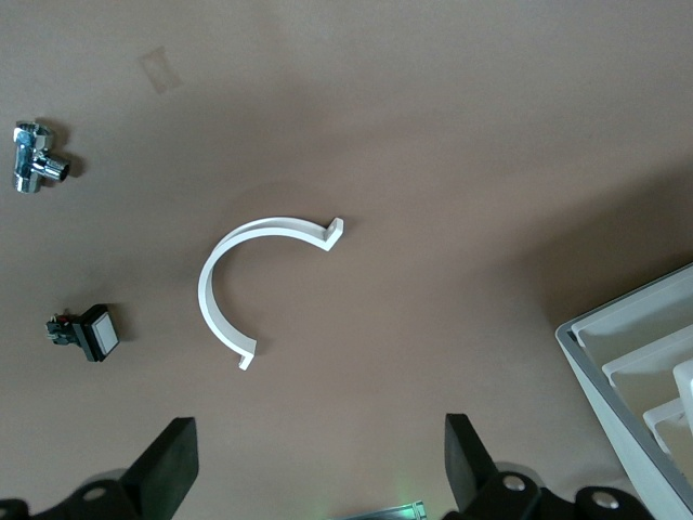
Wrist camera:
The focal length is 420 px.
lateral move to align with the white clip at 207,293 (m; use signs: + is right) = -0.131
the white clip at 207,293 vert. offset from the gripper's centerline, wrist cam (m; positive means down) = -0.012
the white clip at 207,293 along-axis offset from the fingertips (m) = 0.252
